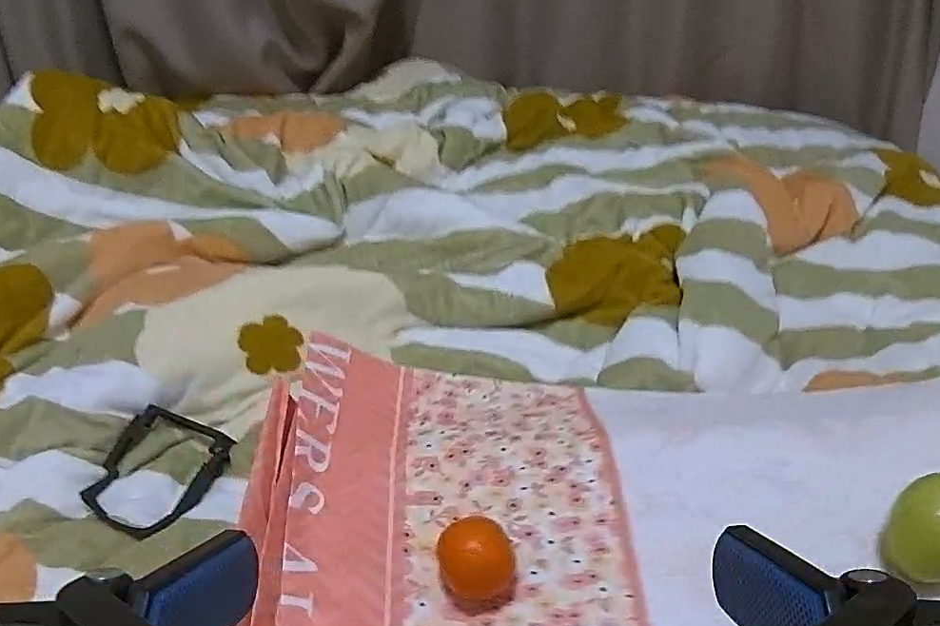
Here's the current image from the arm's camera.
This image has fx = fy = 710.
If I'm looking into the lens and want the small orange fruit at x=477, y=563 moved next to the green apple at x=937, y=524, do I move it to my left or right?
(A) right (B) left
B
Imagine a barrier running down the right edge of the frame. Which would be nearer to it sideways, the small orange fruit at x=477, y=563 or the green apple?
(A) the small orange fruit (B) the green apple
B
